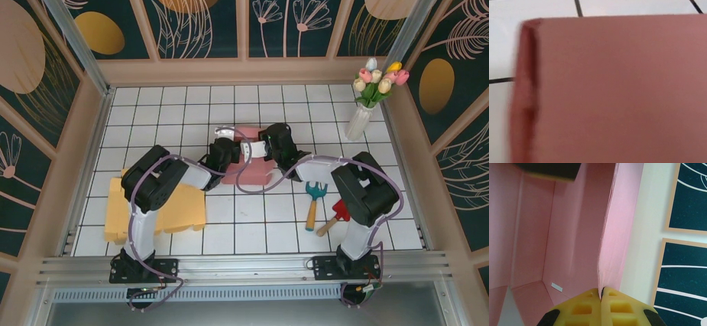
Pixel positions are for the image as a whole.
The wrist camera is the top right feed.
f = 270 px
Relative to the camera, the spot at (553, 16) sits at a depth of 8.8 in.
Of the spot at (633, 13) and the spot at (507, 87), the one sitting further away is the spot at (633, 13).
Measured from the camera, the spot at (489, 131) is 5.9 in away.
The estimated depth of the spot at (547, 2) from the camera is 9.4 in.
